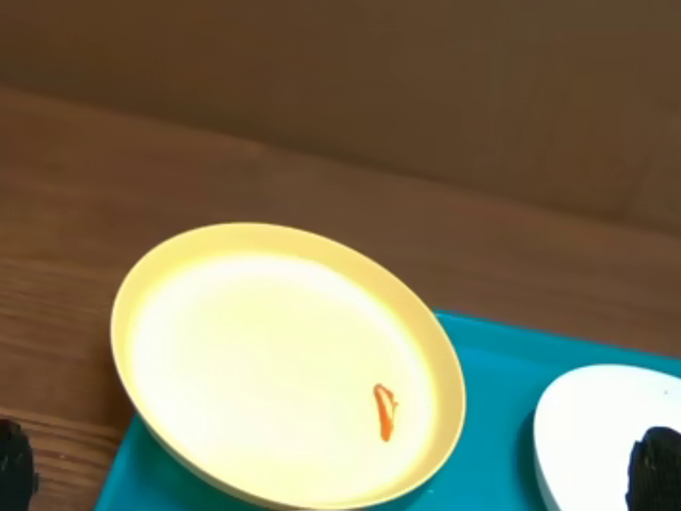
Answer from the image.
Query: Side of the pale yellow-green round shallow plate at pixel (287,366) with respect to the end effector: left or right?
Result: Left.
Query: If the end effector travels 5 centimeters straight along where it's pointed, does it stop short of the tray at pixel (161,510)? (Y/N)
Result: Y.
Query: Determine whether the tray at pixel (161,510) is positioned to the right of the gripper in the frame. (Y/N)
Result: N.
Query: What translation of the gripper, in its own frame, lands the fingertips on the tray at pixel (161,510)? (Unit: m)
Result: Left: 0.070 meters, down: 0.144 meters, forward: 0.110 meters.
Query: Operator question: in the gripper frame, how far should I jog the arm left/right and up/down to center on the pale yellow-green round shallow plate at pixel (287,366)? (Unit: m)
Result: Left: 0.023 meters, down: 0.139 meters.
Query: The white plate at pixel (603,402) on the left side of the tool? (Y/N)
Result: N.
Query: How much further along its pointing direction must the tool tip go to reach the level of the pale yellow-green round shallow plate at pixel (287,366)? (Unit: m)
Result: 0.199 meters.
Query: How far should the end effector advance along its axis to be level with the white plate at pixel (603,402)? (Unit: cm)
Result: 21.2 centimeters.
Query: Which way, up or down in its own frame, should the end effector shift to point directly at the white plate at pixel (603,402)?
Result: Down.
